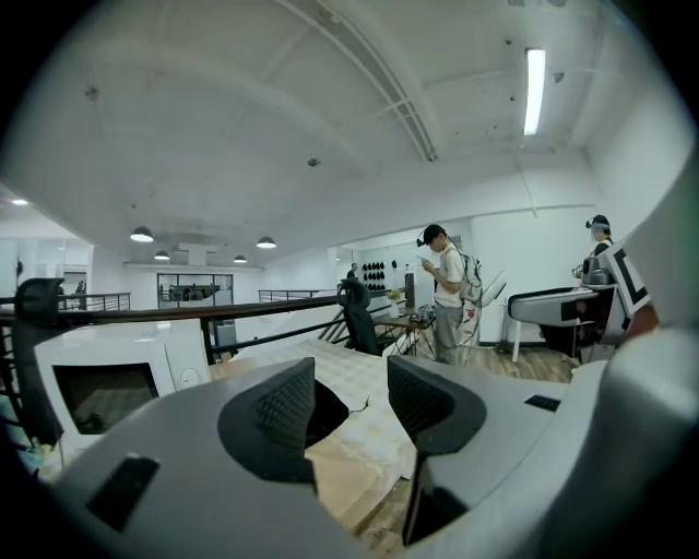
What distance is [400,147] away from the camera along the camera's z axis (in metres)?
2.463

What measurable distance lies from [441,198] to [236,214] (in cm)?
496.8

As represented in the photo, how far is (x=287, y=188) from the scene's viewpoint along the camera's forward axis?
3368 mm

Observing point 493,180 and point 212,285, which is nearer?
point 493,180

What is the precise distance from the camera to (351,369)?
643mm

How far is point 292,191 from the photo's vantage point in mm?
3525

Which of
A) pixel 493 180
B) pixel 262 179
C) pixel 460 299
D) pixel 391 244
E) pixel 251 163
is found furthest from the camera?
pixel 391 244

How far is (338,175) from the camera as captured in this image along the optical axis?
319.9cm

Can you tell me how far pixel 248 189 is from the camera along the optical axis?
3.081 meters

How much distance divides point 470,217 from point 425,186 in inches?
38.93

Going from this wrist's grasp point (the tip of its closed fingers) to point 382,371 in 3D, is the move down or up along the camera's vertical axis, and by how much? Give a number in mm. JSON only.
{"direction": "down", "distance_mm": 327}

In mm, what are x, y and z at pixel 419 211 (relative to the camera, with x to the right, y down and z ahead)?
(1253, -1232, 2765)

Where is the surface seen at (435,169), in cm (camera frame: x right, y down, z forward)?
(154.3, -200.6, 252.0)

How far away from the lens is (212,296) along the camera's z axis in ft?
17.296

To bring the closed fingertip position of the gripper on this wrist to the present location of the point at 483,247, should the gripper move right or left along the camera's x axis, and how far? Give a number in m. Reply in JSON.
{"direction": "right", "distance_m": 2.065}

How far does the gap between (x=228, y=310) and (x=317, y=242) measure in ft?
12.170

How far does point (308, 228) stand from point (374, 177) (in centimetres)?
223.0

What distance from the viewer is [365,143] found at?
2407 mm

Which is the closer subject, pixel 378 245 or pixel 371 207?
pixel 371 207

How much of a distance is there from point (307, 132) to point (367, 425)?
325.6 centimetres

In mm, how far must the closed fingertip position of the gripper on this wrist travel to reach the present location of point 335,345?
886

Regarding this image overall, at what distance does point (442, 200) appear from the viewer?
250.4 cm

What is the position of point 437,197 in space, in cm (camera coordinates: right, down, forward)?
(152.1, -144.3, 255.1)

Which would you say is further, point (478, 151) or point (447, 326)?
point (478, 151)

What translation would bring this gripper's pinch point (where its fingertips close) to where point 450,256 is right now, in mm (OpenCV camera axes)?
(792, -235, 1098)

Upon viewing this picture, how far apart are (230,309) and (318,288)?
3.932 metres

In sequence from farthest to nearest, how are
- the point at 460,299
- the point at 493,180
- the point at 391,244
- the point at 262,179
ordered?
the point at 391,244, the point at 262,179, the point at 493,180, the point at 460,299
